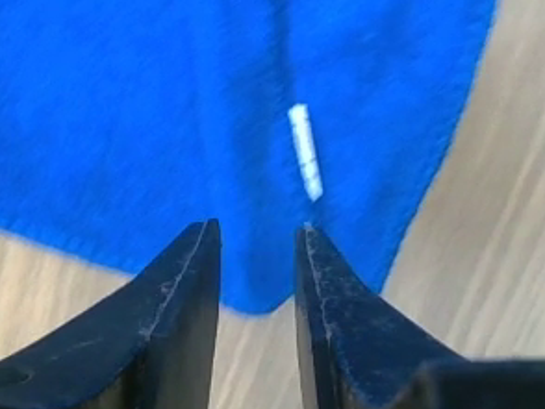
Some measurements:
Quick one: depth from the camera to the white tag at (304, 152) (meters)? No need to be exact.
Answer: 0.19
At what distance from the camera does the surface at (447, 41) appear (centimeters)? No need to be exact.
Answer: 18
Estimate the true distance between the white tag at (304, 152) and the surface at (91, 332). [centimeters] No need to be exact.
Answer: 11
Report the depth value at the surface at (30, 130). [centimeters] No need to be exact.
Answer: 22
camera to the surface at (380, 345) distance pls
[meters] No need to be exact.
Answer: 0.08
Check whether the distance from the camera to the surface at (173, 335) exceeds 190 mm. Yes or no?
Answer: no
